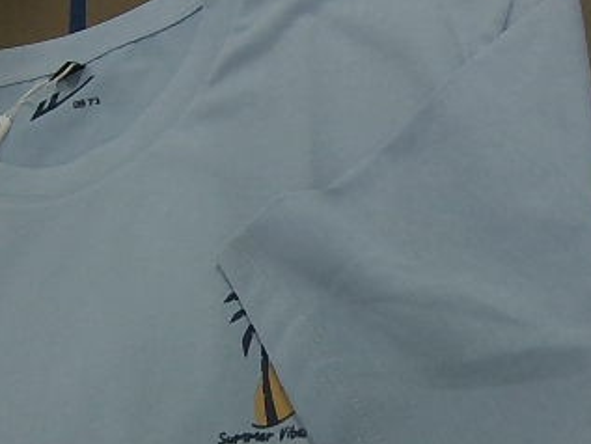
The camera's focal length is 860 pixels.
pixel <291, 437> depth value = 326 millimeters.
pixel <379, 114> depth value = 367 millimeters.
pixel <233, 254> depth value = 361 millimeters.
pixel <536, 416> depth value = 283 millimeters.
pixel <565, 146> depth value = 320 millimeters.
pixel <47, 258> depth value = 407 millimeters.
